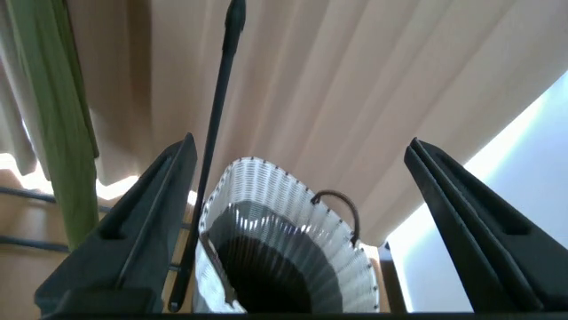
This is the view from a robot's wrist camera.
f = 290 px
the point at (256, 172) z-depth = 79.4 cm
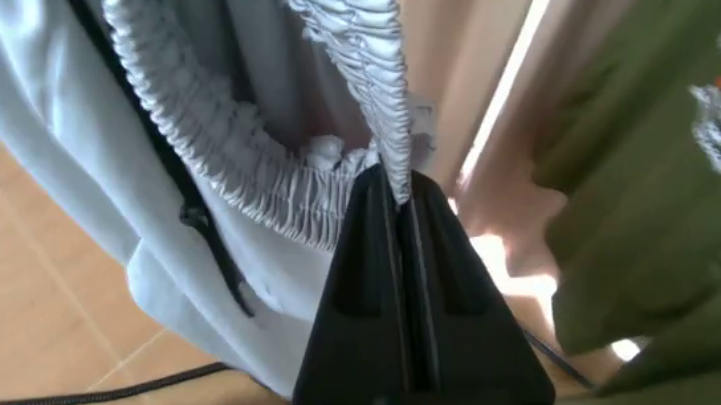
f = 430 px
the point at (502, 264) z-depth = 104.9 cm
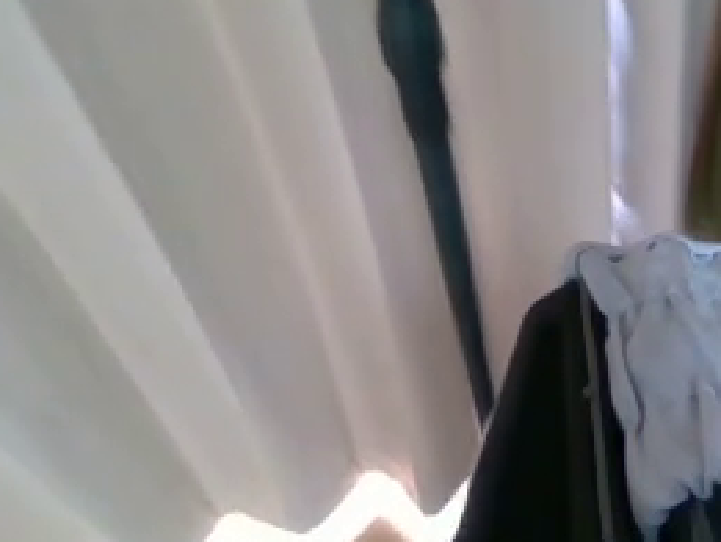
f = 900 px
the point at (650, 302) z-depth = 10.9 cm
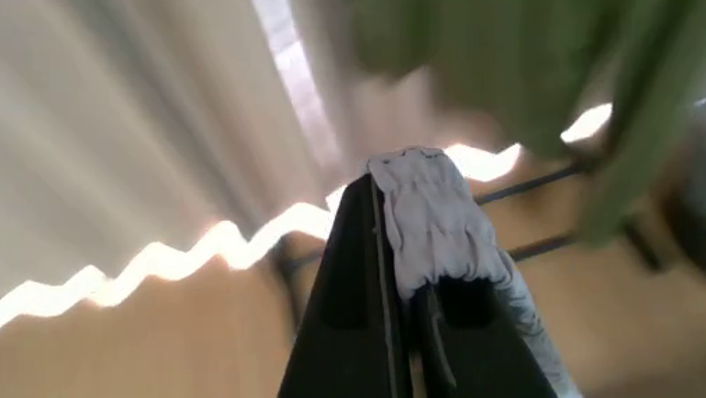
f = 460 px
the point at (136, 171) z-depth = 88.8 cm
